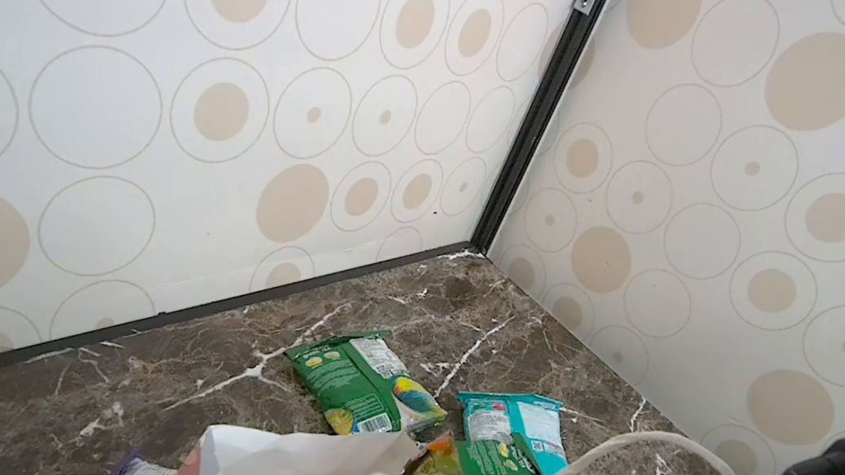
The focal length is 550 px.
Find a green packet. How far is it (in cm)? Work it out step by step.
Location: (363, 388)
Opposite edges: (322, 412), (402, 363)
Size in the image = sqrt((402 - 322)^2 + (412 - 363)^2) = 94 px
Actual size: about 10.8 cm
Depth = focal length * actual size / size in the image = 550 * 10.8 / 94 = 63.2 cm
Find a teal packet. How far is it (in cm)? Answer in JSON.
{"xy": [498, 415], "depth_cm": 63.8}
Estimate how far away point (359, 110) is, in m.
0.667
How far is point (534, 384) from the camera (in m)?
0.757
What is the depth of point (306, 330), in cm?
67.3
